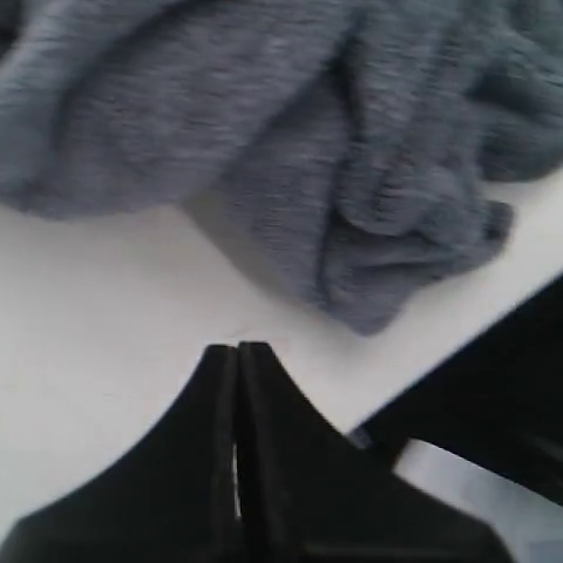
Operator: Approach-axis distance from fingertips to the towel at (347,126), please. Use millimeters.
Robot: 89 mm along the approach axis.
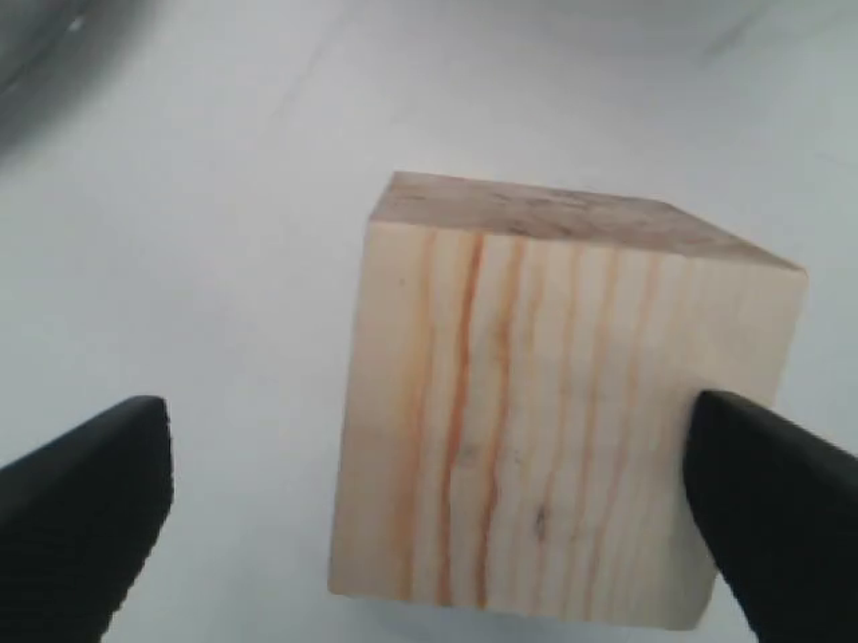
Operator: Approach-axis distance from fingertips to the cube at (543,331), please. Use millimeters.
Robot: 7 mm along the approach axis.
